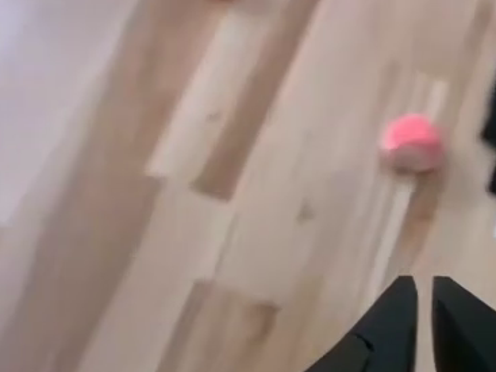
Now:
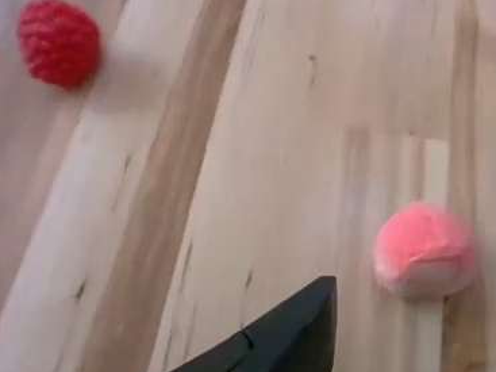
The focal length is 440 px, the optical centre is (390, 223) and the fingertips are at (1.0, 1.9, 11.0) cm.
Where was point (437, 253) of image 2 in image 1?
[417, 141]
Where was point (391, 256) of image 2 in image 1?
[392, 139]
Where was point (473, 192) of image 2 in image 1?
[455, 119]
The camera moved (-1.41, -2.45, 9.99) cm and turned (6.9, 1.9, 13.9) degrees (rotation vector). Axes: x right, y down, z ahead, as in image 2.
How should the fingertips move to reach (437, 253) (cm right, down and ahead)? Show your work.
Match in image 1: (417, 141)
Lens distortion: small
Corrected for the turn = (417, 141) rotated by (-6.9, -1.9, -13.9) degrees = (388, 192)
Shift in y = 192 - 253 = -61 px
Pixels from centre = 192 - 223 = -31 px
Depth = (focal length * move down - pixels from centre * move ahead) / shift = (440 * (-2.45) - (-31) * 9.99) / (-61) = (-1078 - (-309.69)) / (-61) = -768.31 / (-61) = 12.6 cm
Right of the camera = (x - centre x) * depth / focal length = (437 - 390) * 12.6 / 440 = 1.3 cm
Down from the camera = (y - centre y) * depth / focal length = (253 - 223) * 12.6 / 440 = 0.9 cm
From the fingertips = (right, down, depth) - fingertips = (1.3, 0.9, 12.6) - (1.0, 1.9, 11.0) = (0.3, -1.0, 1.6) cm
Is that point where the fingertips would close? no
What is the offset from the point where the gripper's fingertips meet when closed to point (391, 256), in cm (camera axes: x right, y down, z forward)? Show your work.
Match in image 1: (392, 139)
Lens distortion: small
Corrected for the turn = (392, 139) rotated by (-6.9, -1.9, -13.9) degrees = (364, 196)
Shift in y = 196 - 256 = -60 px
Pixels from centre = 196 - 223 = -27 px
Depth = (focal length * move down - pixels from centre * move ahead) / shift = (440 * (-2.45) - (-27) * 9.99) / (-60) = (-1078 - (-269.73)) / (-60) = -808.27 / (-60) = 13.5 cm
Right of the camera = (x - centre x) * depth / focal length = (391 - 390) * 13.5 / 440 = 0.0 cm
Down from the camera = (y - centre y) * depth / focal length = (256 - 223) * 13.5 / 440 = 1.0 cm
From the fingertips = (right, down, depth) - fingertips = (0.0, 1.0, 13.5) - (1.0, 1.9, 11.0) = (-1.0, -0.9, 2.5) cm
Is that point where the fingertips would close? no
